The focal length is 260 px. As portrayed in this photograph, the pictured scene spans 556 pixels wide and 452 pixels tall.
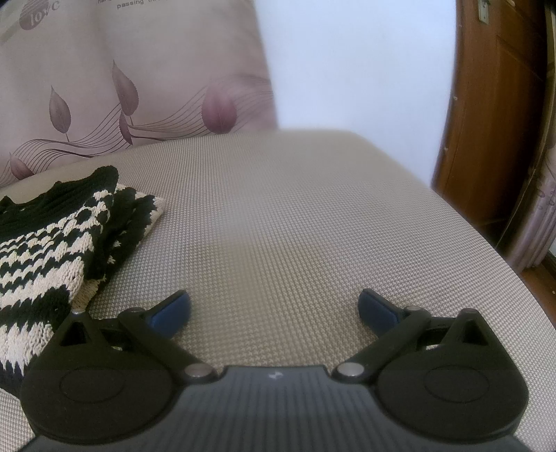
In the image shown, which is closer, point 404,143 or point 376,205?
point 376,205

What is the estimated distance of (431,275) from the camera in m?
0.154

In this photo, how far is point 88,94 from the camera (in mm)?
283

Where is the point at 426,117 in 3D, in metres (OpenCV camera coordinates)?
(0.311, -0.240, 0.407)

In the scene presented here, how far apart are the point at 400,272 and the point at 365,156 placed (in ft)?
0.667

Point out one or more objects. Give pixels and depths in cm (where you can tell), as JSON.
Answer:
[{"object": "woven seat cushion", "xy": [295, 216], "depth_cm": 21.0}, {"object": "knitted garment", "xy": [63, 243]}]

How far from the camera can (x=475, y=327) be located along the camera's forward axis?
0.216 feet

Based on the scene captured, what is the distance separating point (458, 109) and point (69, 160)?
2.434ft

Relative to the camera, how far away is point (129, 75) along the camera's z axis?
0.286m

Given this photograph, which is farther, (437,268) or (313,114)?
(313,114)

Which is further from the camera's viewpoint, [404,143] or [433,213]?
[404,143]

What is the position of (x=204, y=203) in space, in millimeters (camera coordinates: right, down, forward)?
(-57, -31, 225)

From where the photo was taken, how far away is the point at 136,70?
0.931ft

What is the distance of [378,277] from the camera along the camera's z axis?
0.517ft

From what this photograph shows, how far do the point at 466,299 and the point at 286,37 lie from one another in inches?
14.94

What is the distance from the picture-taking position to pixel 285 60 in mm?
315

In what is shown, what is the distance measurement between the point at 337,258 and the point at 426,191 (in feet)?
0.519

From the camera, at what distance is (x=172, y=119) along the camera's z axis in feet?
1.140
